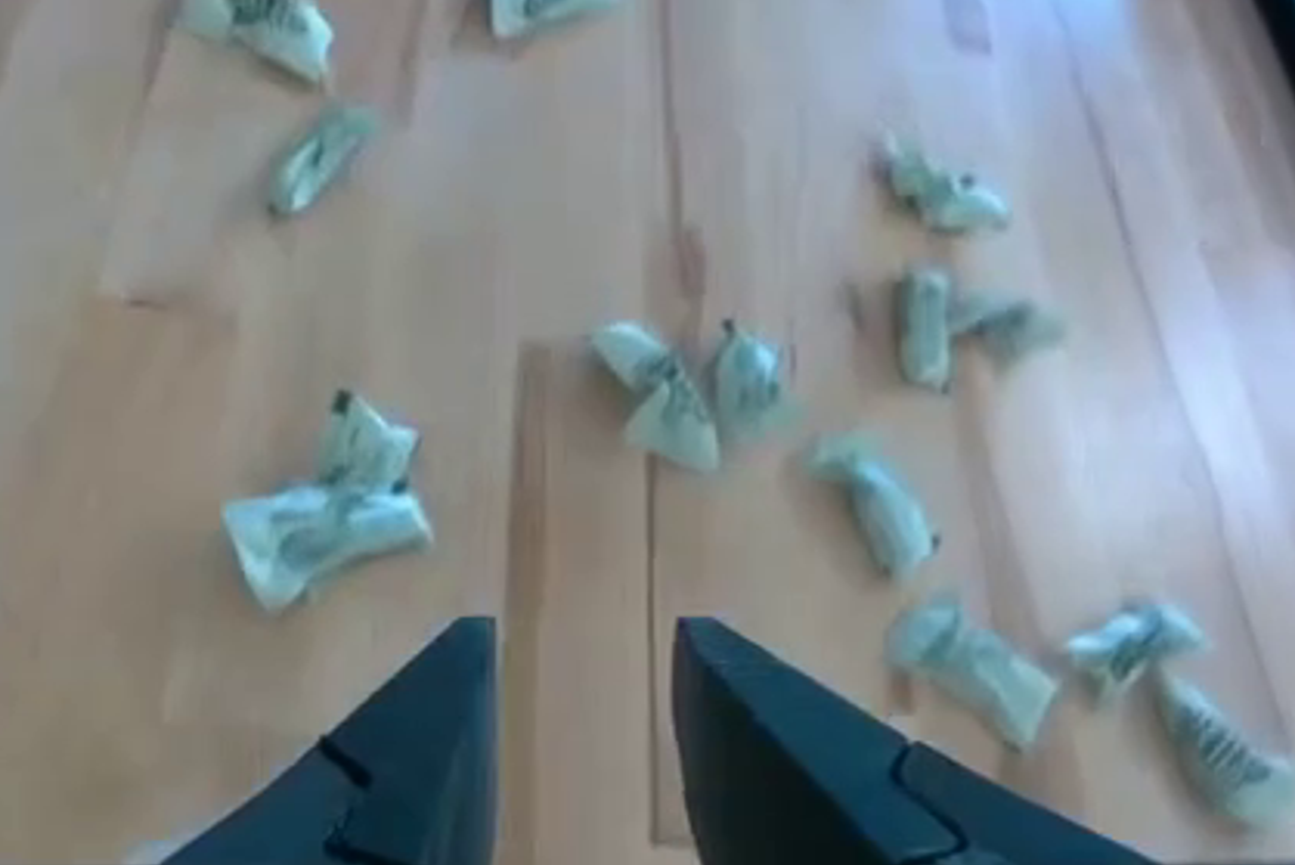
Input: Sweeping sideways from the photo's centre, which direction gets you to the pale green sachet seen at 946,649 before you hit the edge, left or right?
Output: right
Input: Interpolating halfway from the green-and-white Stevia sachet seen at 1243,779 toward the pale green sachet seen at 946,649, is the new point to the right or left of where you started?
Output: left
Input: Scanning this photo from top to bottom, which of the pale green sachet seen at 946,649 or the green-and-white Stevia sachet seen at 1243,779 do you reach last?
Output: the green-and-white Stevia sachet
